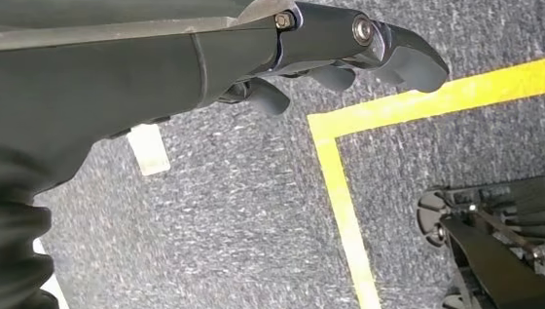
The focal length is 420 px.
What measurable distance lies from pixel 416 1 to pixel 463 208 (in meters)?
0.324

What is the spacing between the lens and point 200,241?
3.556ft

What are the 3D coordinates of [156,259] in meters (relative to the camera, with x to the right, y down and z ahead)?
(-0.324, 0.299, 1.223)

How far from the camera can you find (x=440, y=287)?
2.333ft

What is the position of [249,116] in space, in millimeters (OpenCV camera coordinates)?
(-43, -76, 885)

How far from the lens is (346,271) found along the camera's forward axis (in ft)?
2.724

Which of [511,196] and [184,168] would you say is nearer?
[511,196]

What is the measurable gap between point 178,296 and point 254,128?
1.991 feet

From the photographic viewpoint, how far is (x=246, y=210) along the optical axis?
0.957 m

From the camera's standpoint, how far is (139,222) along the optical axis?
1218 mm

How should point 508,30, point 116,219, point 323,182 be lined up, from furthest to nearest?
point 116,219 → point 323,182 → point 508,30

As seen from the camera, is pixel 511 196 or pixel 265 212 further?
pixel 265 212

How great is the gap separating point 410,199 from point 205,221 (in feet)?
1.760

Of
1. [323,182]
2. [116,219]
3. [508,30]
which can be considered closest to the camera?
[508,30]

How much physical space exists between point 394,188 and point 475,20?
29.8 centimetres

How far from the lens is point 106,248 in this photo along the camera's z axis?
4.484ft

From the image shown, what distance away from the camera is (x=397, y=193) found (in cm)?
71.8

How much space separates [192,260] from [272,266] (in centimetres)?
27.2

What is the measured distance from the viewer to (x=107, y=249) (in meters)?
1.364

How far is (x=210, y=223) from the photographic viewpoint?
41.12 inches

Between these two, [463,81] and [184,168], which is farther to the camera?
[184,168]

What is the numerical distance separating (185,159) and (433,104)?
61.4 centimetres

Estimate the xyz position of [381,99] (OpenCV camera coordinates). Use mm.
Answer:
(183, -91, 695)
